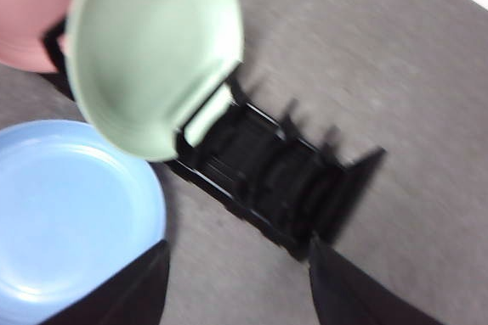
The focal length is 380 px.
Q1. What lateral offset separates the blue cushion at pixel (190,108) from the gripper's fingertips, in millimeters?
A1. This image doesn't seem to have a blue cushion in it.

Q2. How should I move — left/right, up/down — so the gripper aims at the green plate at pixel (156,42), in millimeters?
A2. Approximately 78 millimetres to the left and 44 millimetres up.

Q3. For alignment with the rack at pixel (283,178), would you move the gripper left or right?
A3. Right for the rack at pixel (283,178).

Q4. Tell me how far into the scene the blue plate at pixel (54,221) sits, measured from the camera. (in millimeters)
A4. Looks like 362 millimetres.

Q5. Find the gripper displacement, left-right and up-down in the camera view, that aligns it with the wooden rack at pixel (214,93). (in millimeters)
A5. The camera can't see the wooden rack from here.

